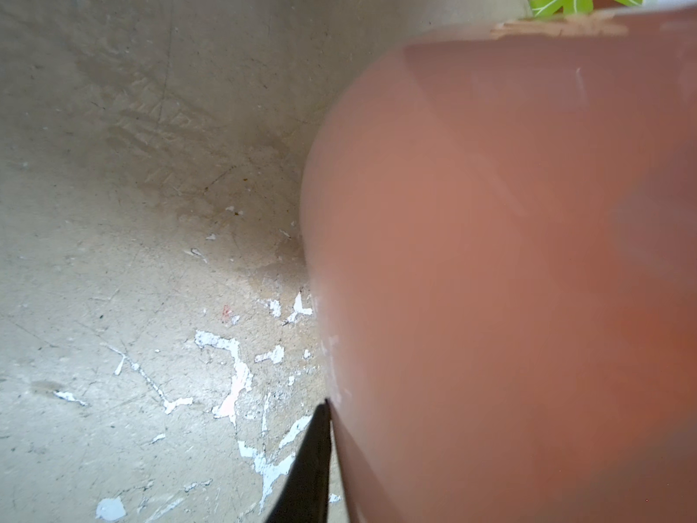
Input: How much distance separates the camera from the spot at column 178, row 213? Round it.
Output: About 17cm.
Input: Which is nearer to the camera, would you say: the spot at column 247, row 258 or the spot at column 138, row 143?
Output: The spot at column 138, row 143.
Input: Estimate the distance between the camera and the spot at column 273, row 66. Round it.
Output: About 19cm.
